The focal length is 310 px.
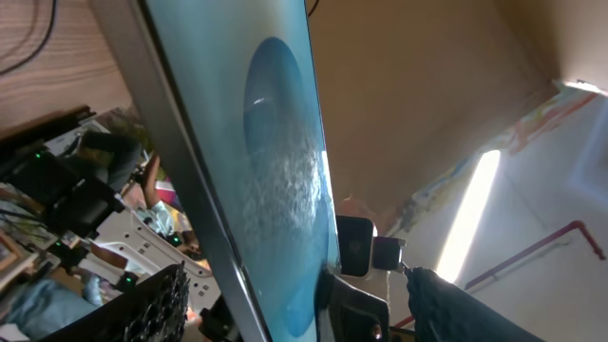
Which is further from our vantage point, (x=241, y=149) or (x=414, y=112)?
(x=414, y=112)

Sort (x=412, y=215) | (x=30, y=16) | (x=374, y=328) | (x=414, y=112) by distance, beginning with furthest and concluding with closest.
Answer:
(x=412, y=215) > (x=414, y=112) > (x=30, y=16) > (x=374, y=328)

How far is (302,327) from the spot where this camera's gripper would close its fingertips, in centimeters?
2.2

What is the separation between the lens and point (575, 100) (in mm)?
2302

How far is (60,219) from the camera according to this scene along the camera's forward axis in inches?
16.77

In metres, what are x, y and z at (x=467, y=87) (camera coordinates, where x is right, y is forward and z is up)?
(0.444, 0.832, 0.229)

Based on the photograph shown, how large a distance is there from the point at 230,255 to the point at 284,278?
31 mm

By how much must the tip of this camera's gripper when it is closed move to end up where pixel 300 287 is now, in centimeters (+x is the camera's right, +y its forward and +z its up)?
(0.0, 0.8, -0.5)

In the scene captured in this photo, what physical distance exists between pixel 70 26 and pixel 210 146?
0.39m

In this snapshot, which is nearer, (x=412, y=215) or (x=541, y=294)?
(x=541, y=294)

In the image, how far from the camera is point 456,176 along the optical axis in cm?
273.2

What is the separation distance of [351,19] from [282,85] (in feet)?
2.60

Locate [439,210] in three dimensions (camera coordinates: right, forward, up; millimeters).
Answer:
(1227, 2795, -349)

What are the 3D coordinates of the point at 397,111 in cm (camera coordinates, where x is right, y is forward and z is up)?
(26.3, 87.1, 17.1)

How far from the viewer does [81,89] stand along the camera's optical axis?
46.3cm

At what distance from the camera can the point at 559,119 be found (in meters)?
2.37

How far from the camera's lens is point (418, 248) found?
2.80 metres

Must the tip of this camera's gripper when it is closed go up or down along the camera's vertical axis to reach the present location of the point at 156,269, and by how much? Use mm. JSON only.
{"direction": "down", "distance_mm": 107}

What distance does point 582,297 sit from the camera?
2.03m

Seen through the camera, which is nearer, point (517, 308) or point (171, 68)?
point (171, 68)

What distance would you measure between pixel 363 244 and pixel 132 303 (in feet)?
0.55

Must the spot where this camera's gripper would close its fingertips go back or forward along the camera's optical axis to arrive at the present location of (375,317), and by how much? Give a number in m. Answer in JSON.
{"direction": "forward", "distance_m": 0.056}

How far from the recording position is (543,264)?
7.303ft

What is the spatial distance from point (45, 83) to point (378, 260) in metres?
0.43

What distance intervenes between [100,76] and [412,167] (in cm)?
81.3

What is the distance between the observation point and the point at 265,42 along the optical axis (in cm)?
7.1

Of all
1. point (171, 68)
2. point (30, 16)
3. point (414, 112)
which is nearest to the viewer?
point (171, 68)
